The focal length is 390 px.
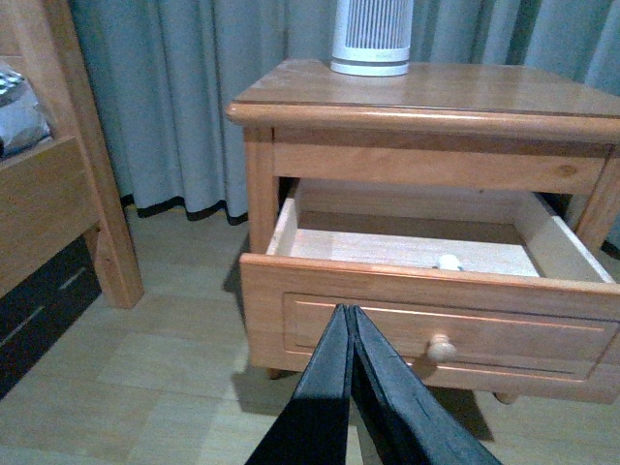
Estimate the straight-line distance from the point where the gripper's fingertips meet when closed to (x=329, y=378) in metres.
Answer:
0.031

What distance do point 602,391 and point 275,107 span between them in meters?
0.445

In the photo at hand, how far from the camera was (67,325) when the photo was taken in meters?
0.828

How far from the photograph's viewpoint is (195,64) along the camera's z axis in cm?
98.9

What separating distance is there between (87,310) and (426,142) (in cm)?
81.4

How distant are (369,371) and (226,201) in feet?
3.798

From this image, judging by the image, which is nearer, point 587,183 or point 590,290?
point 590,290

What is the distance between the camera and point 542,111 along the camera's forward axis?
409 mm

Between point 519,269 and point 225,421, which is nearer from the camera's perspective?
point 519,269

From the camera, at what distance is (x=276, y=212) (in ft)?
1.689

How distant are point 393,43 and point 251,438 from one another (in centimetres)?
66.3

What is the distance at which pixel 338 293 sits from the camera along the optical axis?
0.354 meters

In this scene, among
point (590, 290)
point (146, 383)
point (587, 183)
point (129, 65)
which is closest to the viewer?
point (590, 290)

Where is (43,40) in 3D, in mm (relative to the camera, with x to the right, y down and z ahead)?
(-399, -296, 573)

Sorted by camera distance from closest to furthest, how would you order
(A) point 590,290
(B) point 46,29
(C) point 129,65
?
1. (A) point 590,290
2. (B) point 46,29
3. (C) point 129,65

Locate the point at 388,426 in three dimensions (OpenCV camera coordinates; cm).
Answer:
(1.3, 3.1, 6.3)

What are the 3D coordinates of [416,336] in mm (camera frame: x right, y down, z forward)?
(102, 94, 368)

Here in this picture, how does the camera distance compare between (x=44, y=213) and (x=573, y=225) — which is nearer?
(x=573, y=225)

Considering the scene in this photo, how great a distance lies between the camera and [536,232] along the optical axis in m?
0.499

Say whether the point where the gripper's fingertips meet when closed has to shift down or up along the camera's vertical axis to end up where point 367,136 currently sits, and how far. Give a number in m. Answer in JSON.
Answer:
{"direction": "up", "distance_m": 0.139}

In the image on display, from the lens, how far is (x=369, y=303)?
357 mm

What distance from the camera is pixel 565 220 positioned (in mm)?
475

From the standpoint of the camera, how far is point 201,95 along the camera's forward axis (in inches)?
40.92

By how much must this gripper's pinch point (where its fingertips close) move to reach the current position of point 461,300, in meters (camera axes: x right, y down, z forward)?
(0.125, 0.034, 0.239)

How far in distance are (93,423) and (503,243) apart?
27.62 inches

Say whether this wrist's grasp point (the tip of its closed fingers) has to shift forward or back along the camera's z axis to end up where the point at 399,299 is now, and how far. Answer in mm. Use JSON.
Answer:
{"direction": "forward", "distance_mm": 247}

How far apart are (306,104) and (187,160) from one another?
0.764m
